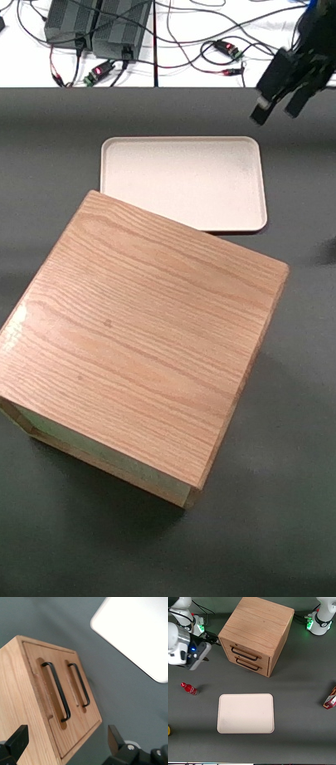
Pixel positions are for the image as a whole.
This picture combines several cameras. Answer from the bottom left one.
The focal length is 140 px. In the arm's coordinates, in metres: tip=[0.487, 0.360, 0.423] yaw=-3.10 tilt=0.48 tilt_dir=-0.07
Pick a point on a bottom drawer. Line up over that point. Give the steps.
Bottom drawer: at (79, 684)
Spot straight below the gripper: (123, 685)
Offset right in the picture ≈ -0.150 m
Offset up in the picture ≈ 0.011 m
Picture right, in the arm's axes = (cos(yaw), sin(yaw)) = (cos(-3.10), sin(-3.10)) = (-0.999, -0.042)
Picture up, in the arm's axes = (-sin(yaw), cos(yaw)) = (0.042, -0.999)
Move = offset right × picture right + offset up × picture up = -0.150 × (-0.999, -0.042) + 0.011 × (0.042, -0.999) = (0.150, -0.005) m
New position = tip + move = (0.487, 0.360) + (0.150, -0.005) = (0.637, 0.355) m
Length of the move = √(0.150² + (-0.005)²) = 0.150 m
Lined up before moving (within 0.02 m)? 0.150 ≥ 0.02, so no
